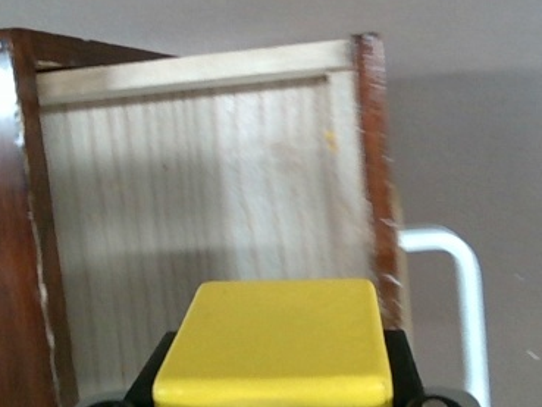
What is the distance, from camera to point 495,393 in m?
0.388

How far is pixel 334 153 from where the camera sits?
0.212 metres

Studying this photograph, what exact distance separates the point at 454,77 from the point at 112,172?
0.234m

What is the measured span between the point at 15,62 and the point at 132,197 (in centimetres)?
6.3

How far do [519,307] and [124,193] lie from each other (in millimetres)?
279

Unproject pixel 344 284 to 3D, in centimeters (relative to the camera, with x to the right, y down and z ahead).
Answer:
(2.1, 2.3, 16.6)

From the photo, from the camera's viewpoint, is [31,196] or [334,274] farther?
[334,274]

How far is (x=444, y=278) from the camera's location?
1.234 ft

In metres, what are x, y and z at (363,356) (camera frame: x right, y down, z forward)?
(0.020, 0.033, 0.126)

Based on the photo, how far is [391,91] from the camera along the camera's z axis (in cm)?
36.5

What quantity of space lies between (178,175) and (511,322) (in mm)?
268

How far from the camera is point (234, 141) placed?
218 mm

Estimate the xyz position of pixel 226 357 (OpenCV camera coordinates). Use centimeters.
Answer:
(-1.0, 3.4, 13.2)

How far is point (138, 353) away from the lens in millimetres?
230

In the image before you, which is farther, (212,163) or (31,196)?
(212,163)

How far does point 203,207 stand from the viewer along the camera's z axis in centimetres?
22.2

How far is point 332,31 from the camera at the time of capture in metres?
0.366

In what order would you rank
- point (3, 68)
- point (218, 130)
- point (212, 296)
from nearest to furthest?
point (212, 296), point (3, 68), point (218, 130)

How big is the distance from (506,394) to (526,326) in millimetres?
50

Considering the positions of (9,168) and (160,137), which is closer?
(9,168)

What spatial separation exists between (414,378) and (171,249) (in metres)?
0.120

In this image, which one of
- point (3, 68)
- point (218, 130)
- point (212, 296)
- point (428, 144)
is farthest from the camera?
point (428, 144)

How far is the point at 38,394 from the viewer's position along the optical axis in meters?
0.210
